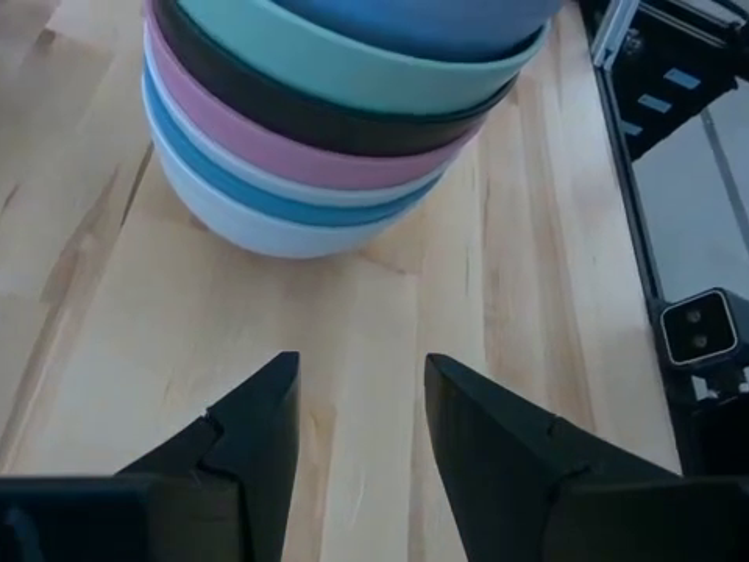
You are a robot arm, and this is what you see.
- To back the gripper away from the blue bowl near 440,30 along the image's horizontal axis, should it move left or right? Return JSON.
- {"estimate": "left"}
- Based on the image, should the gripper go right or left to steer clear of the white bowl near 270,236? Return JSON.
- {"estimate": "right"}
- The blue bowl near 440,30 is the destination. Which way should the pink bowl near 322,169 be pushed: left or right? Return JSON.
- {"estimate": "right"}
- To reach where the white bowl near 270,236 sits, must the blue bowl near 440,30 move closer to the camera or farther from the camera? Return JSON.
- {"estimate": "farther"}
